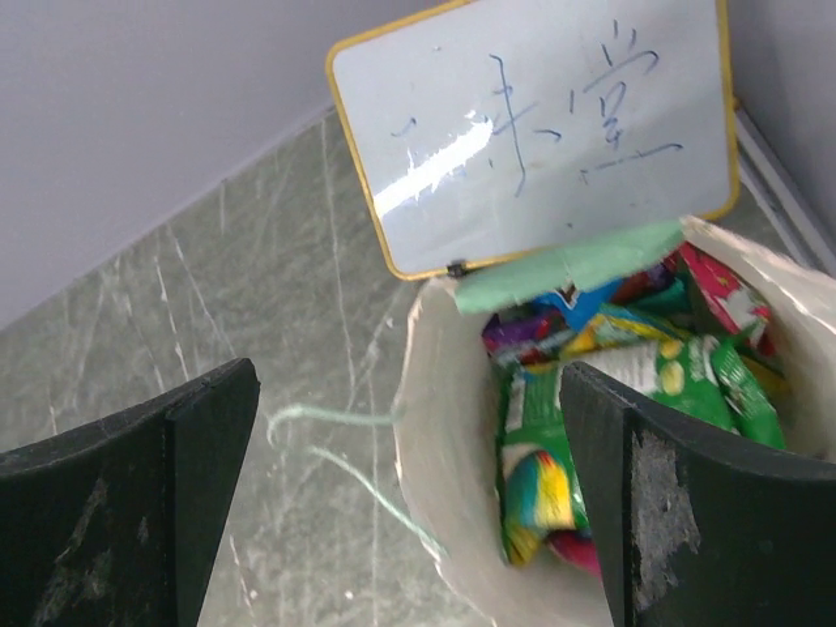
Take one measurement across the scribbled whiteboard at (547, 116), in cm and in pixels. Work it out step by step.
Actual span ~ 30.1 cm
Edge pixels: (353, 158), (730, 78)
Span in the image = sqrt((730 - 353)**2 + (158 - 78)**2) = 385 px
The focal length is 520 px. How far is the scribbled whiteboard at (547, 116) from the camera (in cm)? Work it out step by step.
Depth = focal length * actual span / span in the image = 520 * 30.1 / 385 = 40.7 cm
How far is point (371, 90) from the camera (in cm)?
42.7
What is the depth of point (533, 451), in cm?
29.9
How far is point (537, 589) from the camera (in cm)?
27.3
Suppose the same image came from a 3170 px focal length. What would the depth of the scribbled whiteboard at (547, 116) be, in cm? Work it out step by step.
Depth = focal length * actual span / span in the image = 3170 * 30.1 / 385 = 247.8 cm
